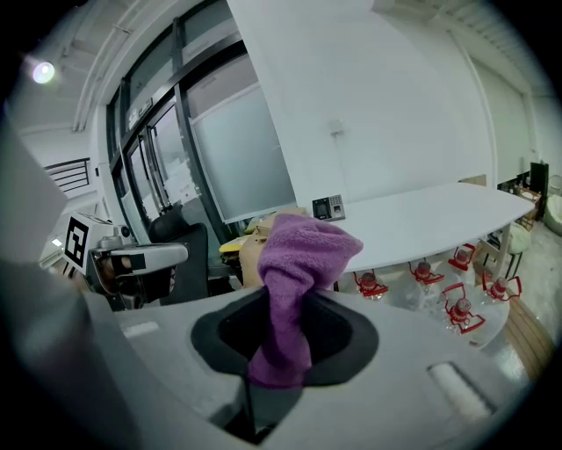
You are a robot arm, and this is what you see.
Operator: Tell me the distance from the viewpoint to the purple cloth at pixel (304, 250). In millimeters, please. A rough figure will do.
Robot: 95 millimeters.
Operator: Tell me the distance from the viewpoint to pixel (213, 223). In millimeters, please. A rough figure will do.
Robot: 1385 millimeters.
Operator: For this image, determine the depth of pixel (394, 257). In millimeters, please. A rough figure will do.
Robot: 273 millimeters.
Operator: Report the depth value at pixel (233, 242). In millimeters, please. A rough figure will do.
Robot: 1131 millimeters.
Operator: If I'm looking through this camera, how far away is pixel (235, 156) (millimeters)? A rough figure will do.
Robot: 1193 millimeters.
